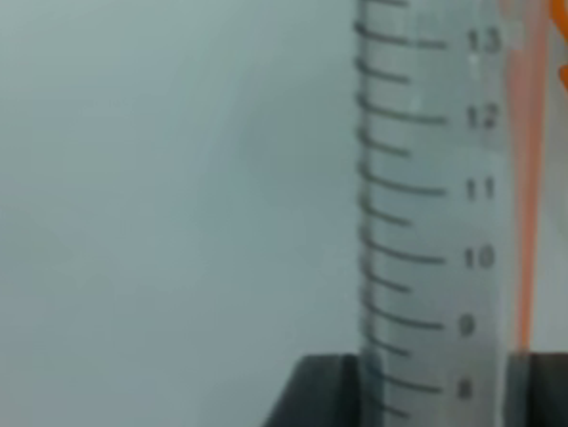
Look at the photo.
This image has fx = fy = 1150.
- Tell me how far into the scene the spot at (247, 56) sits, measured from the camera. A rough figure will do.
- The spot at (247, 56) sits about 34 cm away.
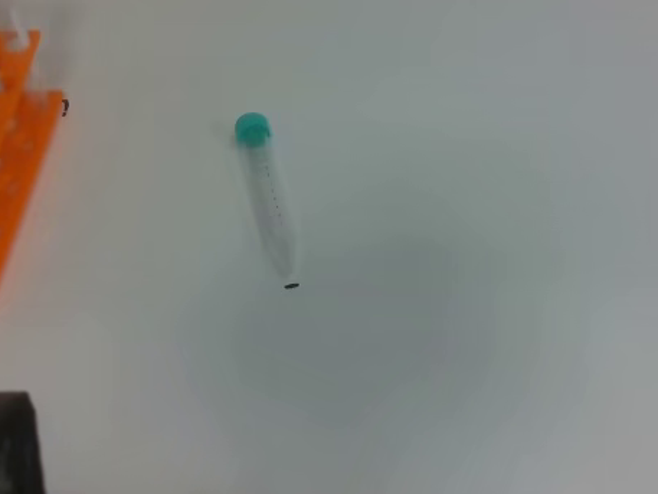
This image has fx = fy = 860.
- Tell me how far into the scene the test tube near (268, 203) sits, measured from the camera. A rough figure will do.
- The test tube near (268, 203) sits about 50 cm away.
